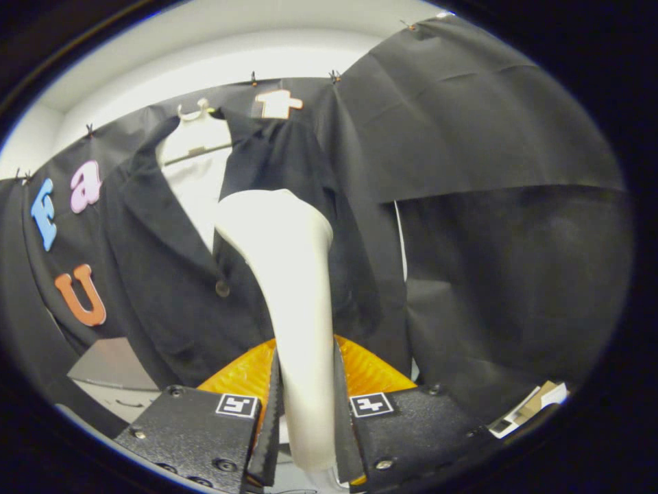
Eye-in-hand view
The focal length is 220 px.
What's the z-distance of pixel (425, 208) from the camera? I need it in centimetres.

78.5 centimetres.

In this picture, how far from the camera is the black shirt at (166, 274)? I need it in centimetres. If it isn't there, say "can't see it".

24.8 centimetres.

Let me know whether pixel (288, 347) is farther from the camera than 20 centimetres. True or false?

False.

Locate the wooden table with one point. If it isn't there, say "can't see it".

can't see it

